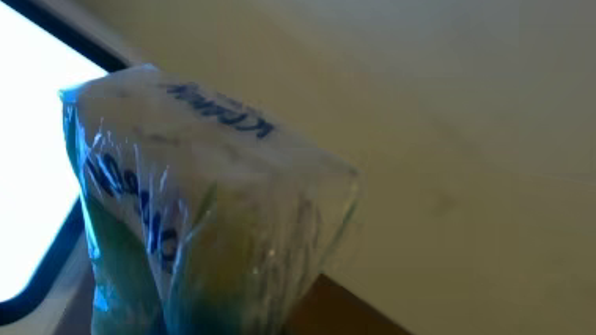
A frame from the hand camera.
<question>What's the range from the camera to the packet @ 202,233 (millimetres)?</question>
<answer>69 millimeters</answer>
<question>what is distance between the point at 584,331 and the packet @ 202,233
(Unit: millimetres)</question>
<answer>304 millimeters</answer>
<question>the point at 158,205 further than 40 millimeters from cam
Reply YES or NO.</question>
<answer>YES</answer>
<question>Is the point at 584,331 nearer to the point the photo was taken from than the point at 378,71? Reply YES or NO.</question>
<answer>NO</answer>
<question>Depth reading at the point at 293,5 (millimetres)?</question>
<answer>179 millimeters</answer>
<question>Which is closer: the point at 467,197, the point at 327,62?</question>
<answer>The point at 327,62</answer>
<question>Along the viewing direction, how far away is the point at 359,293 (millimetres)?</question>
<answer>321 millimeters</answer>
